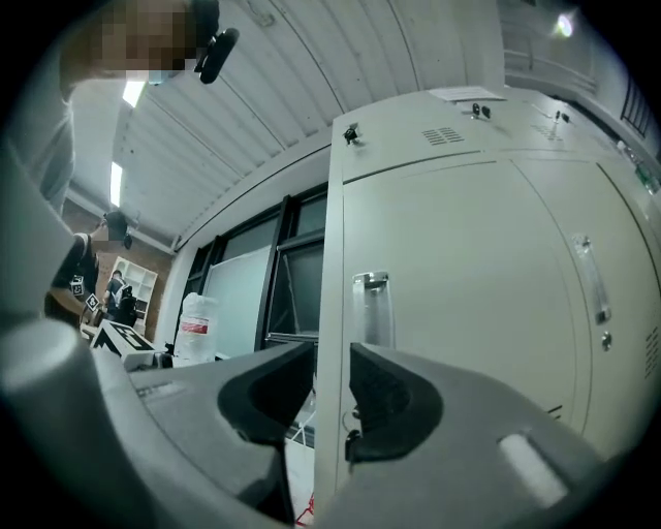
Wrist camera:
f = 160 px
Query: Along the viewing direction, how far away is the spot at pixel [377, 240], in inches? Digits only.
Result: 7.7
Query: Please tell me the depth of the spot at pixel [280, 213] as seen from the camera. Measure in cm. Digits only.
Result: 163.3
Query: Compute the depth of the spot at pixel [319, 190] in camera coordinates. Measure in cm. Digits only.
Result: 164.4
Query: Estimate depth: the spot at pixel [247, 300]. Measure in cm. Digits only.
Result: 148.3
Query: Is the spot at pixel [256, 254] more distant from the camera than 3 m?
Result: no
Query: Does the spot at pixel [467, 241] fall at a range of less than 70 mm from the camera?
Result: no
